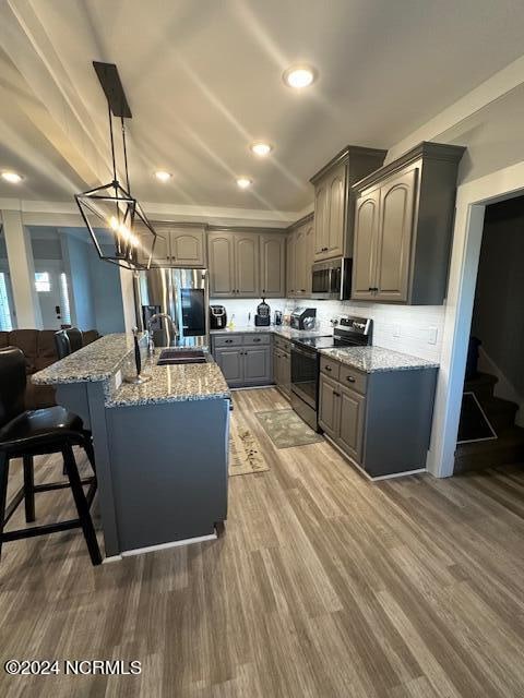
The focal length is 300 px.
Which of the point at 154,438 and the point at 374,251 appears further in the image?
the point at 374,251

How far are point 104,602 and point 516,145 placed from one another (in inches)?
132

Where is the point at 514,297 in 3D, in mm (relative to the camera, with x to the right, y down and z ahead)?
(2519, -517, 2949)

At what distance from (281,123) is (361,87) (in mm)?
643

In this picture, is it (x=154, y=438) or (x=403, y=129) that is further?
(x=403, y=129)

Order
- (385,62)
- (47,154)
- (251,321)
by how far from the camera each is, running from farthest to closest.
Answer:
(251,321) → (47,154) → (385,62)

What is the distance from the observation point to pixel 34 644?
1.26 meters

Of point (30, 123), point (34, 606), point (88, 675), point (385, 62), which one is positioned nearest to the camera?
point (88, 675)

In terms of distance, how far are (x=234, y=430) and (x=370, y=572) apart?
74.5 inches

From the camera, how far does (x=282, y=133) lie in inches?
95.7

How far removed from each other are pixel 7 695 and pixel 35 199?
4.89 metres

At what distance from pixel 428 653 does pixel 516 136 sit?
8.88 feet

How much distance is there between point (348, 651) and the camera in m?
1.24

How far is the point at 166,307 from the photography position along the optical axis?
4.05 metres

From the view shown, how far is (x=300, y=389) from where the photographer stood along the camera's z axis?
347cm

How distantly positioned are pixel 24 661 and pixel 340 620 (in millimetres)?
1340

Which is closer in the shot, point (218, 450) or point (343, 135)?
point (218, 450)

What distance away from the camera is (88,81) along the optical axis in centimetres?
186

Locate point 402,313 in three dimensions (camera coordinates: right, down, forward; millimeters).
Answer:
(1273, -322, 2684)

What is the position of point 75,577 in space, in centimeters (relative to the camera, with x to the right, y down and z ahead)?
(-98, 121, 156)

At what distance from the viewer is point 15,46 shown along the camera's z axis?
139cm

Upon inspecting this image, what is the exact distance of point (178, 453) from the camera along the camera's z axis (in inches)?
66.5

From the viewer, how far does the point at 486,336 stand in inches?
123
